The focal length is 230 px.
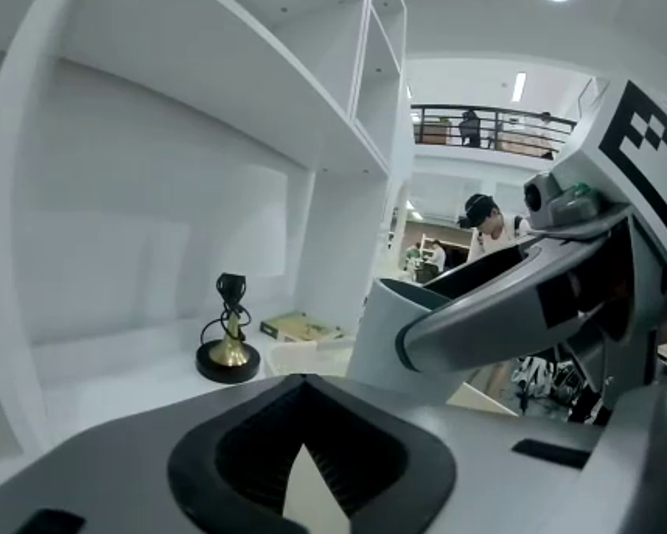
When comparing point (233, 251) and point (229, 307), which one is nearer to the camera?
point (233, 251)

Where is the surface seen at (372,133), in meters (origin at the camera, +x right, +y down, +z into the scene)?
(0.121, -0.388, 0.630)

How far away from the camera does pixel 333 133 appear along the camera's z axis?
414 millimetres

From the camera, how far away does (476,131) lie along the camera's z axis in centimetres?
337.5

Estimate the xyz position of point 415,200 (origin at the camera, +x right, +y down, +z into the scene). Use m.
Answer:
(1.672, -1.327, 4.564)

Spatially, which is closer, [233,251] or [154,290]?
[233,251]

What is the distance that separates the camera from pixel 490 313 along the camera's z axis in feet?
0.267

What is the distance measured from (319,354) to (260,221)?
0.731 ft

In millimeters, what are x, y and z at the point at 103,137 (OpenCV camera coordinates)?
(-342, -199, 226)

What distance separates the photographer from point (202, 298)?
1.559ft

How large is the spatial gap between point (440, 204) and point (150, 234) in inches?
188.02

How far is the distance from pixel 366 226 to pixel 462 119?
4.268 m

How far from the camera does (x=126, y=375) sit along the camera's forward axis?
0.956 ft

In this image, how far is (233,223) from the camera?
1.067ft

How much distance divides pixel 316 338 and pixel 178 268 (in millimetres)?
393

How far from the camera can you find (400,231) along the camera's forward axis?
1960 mm

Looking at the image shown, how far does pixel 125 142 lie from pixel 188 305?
13.56 inches

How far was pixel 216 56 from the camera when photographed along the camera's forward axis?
0.664ft

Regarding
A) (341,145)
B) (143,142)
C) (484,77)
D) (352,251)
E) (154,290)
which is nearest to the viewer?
(143,142)

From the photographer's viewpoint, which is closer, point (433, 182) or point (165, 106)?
point (165, 106)

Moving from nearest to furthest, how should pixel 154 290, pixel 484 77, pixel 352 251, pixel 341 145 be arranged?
pixel 154 290 → pixel 341 145 → pixel 352 251 → pixel 484 77

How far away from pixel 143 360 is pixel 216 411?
0.439 m

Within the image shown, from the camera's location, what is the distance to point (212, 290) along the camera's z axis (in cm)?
49.5
